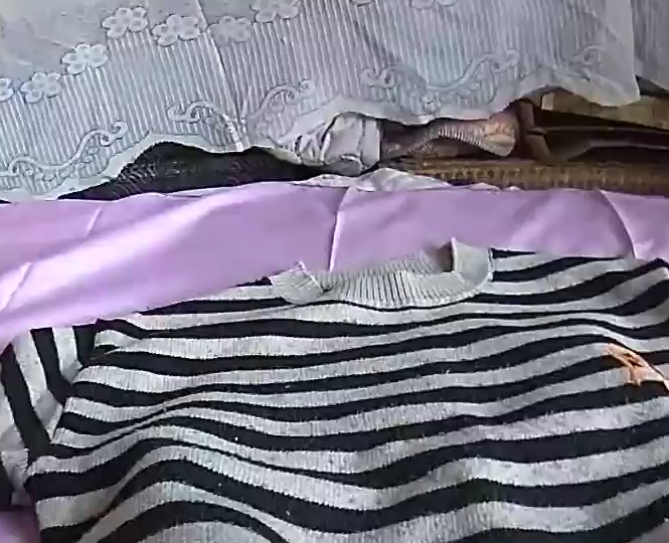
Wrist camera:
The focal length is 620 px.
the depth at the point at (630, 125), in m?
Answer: The point at (630, 125) sits about 0.648 m away.
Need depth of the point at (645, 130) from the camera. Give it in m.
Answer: Somewhere near 0.648 m.
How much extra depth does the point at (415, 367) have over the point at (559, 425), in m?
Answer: Roughly 0.056 m farther from the camera.
